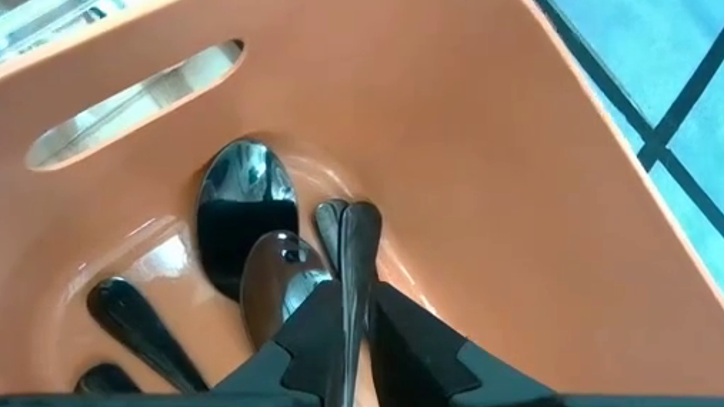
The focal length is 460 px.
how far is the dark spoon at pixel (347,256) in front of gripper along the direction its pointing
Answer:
9.4 centimetres
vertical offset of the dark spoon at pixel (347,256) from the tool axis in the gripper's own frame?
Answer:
down by 3.1 centimetres
